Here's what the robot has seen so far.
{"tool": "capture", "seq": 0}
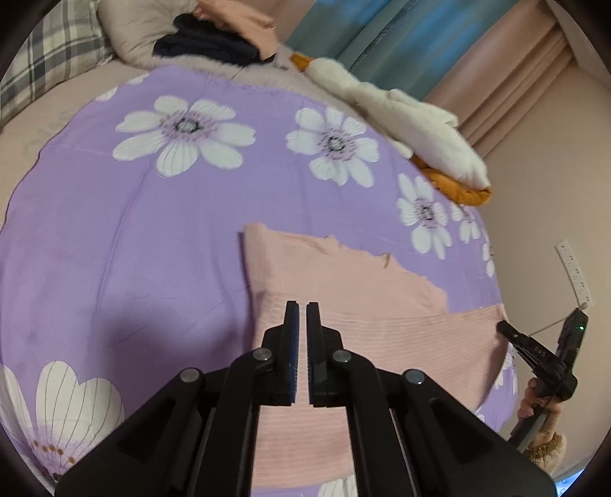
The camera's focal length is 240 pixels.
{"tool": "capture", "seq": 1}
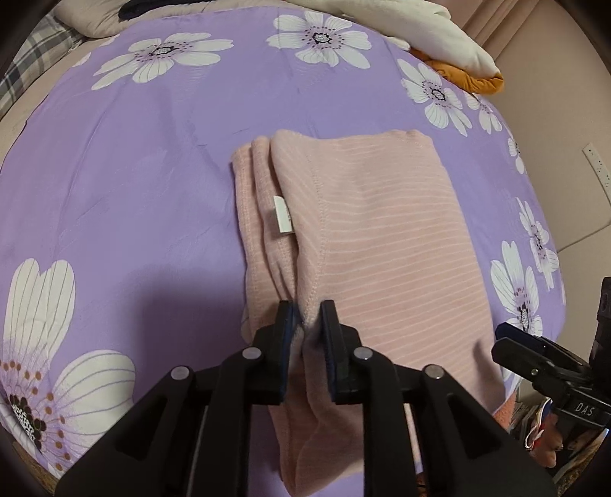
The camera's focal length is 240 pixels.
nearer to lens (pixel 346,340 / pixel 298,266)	pixel 346,340
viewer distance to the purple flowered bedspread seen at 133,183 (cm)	14
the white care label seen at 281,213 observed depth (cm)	13
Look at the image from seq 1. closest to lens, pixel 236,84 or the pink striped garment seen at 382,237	pink striped garment seen at 382,237
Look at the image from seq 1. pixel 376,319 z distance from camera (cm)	13
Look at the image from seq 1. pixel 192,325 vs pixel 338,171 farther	pixel 338,171
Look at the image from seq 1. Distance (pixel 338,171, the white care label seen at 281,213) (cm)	6
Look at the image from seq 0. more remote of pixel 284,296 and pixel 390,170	pixel 390,170
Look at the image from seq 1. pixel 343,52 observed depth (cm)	36
